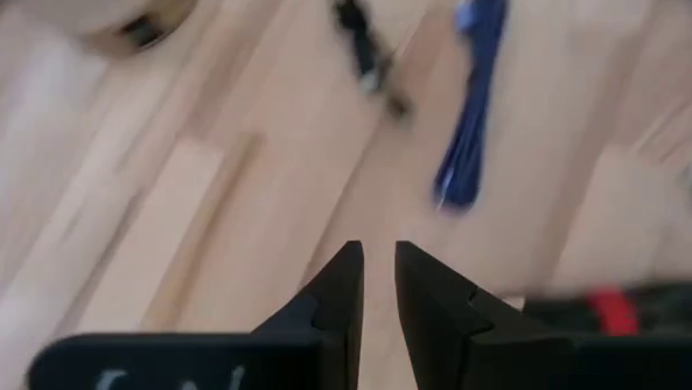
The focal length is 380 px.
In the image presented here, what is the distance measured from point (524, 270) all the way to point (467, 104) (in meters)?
0.114

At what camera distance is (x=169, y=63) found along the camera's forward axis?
11.98 inches

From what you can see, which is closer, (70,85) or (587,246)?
(587,246)

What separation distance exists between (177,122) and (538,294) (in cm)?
28.1

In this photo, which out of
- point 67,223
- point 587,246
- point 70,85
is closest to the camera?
point 587,246

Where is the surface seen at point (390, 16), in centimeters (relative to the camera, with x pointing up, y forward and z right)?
(13.4, 28.3, 3.3)

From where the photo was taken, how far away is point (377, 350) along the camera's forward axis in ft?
0.775

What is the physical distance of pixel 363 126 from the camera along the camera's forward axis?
0.269 m

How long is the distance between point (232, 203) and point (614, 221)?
251mm

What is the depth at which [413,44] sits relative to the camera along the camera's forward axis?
27.6cm

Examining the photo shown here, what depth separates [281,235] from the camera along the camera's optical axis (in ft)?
0.857

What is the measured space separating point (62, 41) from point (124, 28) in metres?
0.090

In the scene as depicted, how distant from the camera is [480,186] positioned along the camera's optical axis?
0.245 metres

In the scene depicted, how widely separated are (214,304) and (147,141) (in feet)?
0.449

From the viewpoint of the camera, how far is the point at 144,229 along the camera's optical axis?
278 mm

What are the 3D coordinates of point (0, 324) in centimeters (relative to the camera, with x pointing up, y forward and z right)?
(-9.6, 28.0, -25.8)

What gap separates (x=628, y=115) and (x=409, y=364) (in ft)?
0.701

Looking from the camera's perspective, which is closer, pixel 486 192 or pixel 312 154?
pixel 486 192

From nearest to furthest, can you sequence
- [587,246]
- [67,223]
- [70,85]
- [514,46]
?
[587,246] → [514,46] → [67,223] → [70,85]

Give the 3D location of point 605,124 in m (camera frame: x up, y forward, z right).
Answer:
(0.046, 0.244, 0.169)

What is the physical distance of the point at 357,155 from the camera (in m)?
0.265

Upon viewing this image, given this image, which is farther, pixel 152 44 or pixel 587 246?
pixel 152 44

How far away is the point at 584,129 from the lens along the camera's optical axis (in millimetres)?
245
